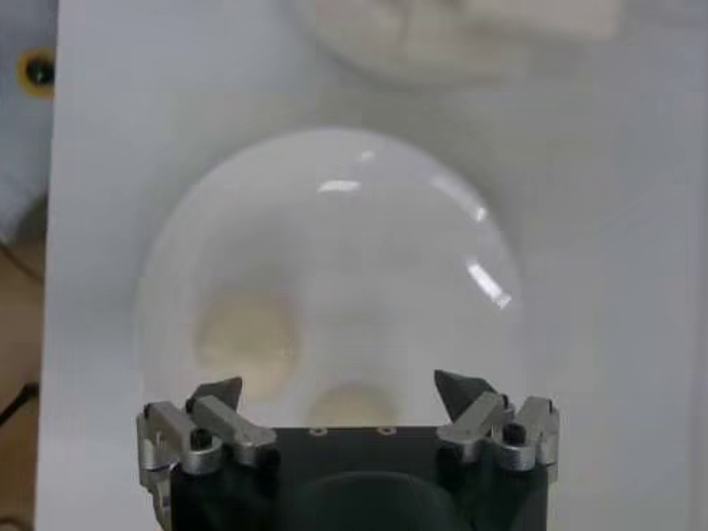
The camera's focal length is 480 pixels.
The real-world distance between the tabletop at [98, 173] and pixel [574, 357] is approximately 0.440 metres.
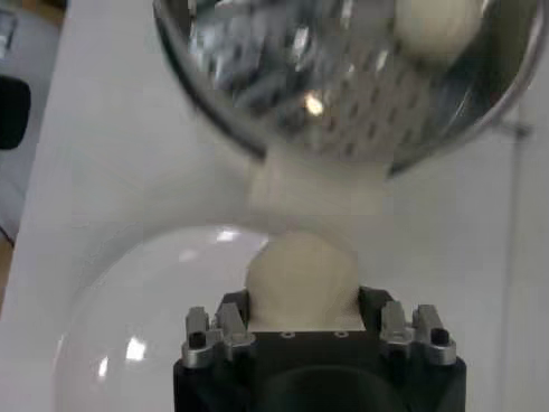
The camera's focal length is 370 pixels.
The real-world distance between pixel [97, 354] and pixel [214, 87] is approximately 0.315 metres.
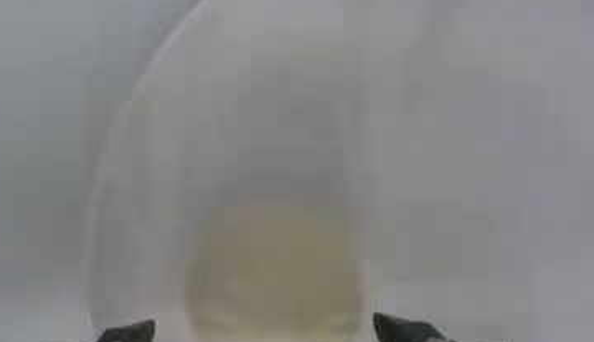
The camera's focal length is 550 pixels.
The real-world distance between pixel [451, 159] and the plate at [452, 88] is approximately 0.033 metres.
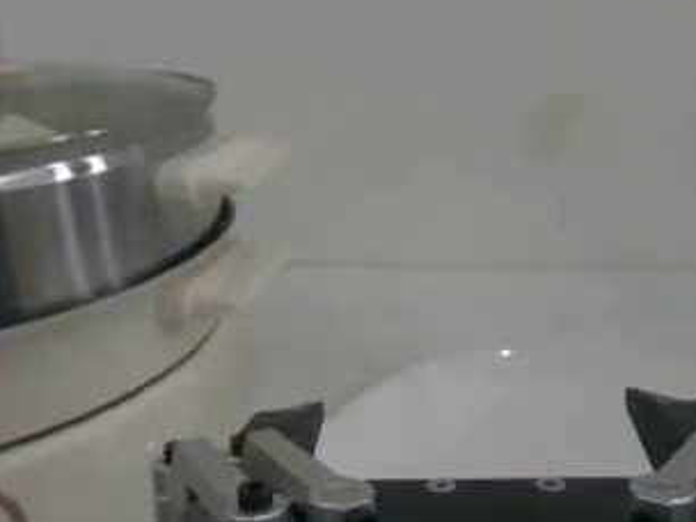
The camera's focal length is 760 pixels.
The real-world distance between the plate at [507, 401] and pixel [552, 72] is approximately 0.314 metres.
